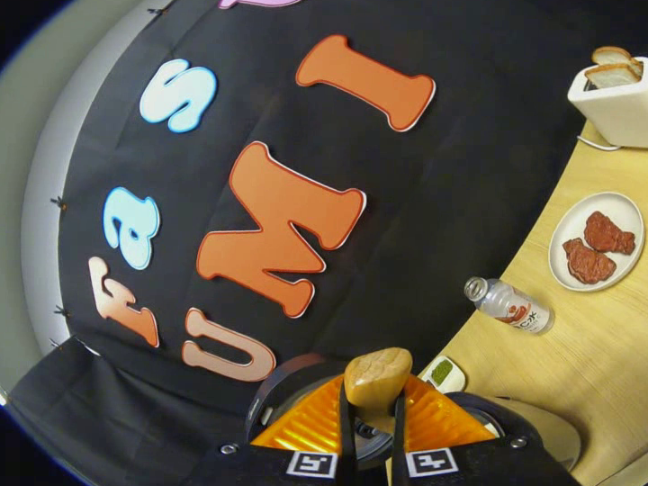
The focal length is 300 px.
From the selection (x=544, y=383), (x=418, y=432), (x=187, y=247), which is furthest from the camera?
(x=187, y=247)

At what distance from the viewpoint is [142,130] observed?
597 mm

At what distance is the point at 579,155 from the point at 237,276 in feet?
2.95

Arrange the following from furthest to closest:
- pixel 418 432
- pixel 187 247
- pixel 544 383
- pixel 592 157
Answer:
pixel 187 247 → pixel 592 157 → pixel 544 383 → pixel 418 432

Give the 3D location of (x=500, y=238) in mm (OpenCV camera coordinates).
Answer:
(419, -14, 593)

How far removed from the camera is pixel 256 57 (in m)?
0.52

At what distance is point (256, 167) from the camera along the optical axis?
598 mm

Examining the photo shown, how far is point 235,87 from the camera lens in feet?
1.80

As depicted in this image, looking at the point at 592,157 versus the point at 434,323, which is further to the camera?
the point at 434,323

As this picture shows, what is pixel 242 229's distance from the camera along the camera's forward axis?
640mm

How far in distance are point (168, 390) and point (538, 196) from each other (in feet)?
4.67

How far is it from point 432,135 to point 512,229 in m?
0.32

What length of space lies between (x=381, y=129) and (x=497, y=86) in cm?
31.5

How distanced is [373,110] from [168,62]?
22.95 inches

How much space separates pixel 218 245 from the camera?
655mm

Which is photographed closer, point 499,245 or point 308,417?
point 308,417

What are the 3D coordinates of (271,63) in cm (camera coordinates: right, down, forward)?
(-13.8, -45.7, 52.4)

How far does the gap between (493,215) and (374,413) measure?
62.2 centimetres

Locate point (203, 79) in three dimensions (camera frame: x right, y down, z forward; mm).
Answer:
(-311, -442, 546)

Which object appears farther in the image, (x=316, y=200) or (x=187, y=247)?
(x=187, y=247)

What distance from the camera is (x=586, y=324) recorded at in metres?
0.29

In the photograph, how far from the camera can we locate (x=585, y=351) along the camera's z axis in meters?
0.27

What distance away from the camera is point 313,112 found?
1.820 feet
